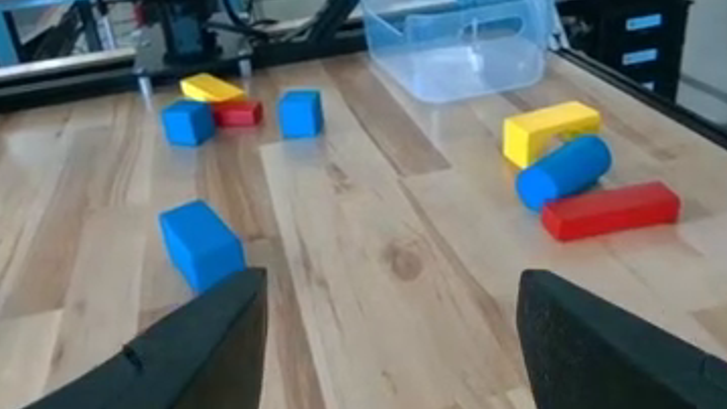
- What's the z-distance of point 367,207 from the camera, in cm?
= 44.3
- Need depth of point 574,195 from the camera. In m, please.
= 0.419
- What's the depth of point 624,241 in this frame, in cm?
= 38.5
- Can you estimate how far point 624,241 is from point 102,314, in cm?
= 30.3
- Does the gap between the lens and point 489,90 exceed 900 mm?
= no
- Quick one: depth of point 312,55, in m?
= 0.728
